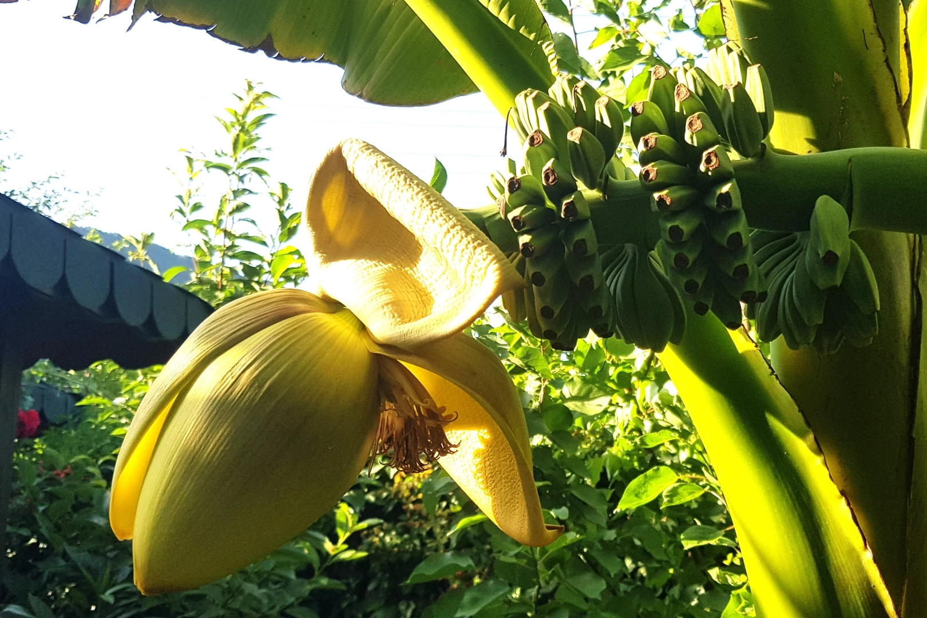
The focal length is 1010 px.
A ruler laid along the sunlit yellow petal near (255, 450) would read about 227 millimetres.
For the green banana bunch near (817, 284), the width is 92 millimetres.
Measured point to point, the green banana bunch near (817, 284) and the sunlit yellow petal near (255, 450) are 411 millimetres apart.
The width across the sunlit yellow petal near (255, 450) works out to 123 millimetres.
